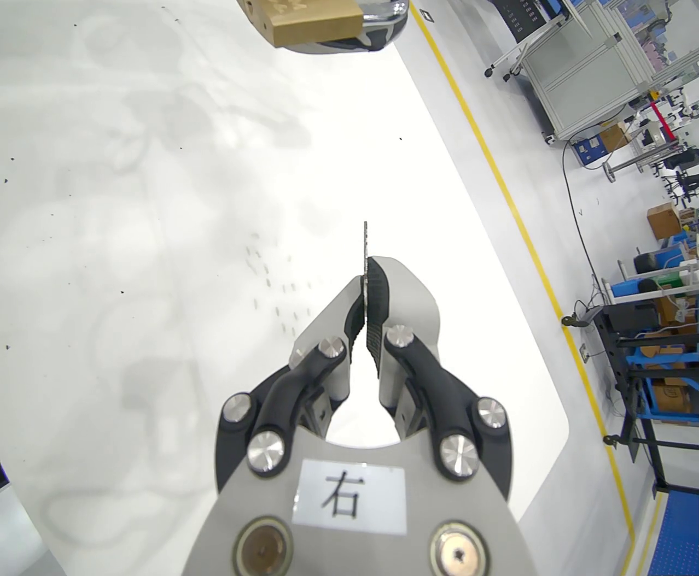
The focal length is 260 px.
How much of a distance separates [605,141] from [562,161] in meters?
0.847

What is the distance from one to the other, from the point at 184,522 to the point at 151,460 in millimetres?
57

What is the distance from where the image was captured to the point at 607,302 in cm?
228.3

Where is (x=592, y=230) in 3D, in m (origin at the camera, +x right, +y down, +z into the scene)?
(2.507, -0.584, 2.556)

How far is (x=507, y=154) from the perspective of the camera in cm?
207.2

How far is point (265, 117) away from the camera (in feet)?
0.938

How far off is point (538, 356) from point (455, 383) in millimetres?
457

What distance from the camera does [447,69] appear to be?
1.953m

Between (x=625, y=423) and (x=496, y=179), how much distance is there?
80.64 inches

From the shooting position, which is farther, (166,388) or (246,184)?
(246,184)

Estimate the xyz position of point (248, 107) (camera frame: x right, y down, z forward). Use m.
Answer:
(-0.115, -0.203, 0.278)

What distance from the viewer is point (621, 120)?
2.400m

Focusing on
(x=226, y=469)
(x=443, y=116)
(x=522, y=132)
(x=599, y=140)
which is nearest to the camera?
(x=226, y=469)

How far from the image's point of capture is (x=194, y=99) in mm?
254

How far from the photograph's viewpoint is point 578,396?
1802 mm

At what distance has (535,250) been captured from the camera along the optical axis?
1.935m

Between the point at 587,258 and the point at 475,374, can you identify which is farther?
the point at 587,258
